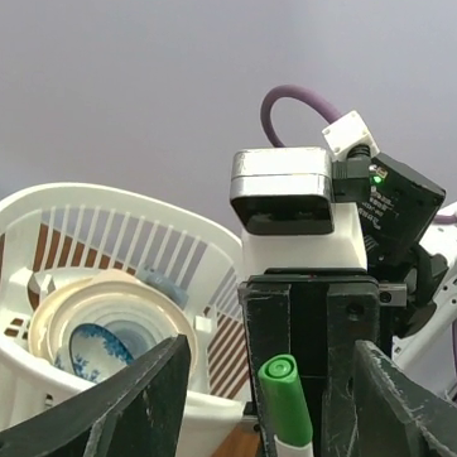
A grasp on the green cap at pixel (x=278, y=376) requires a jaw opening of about 12 mm.
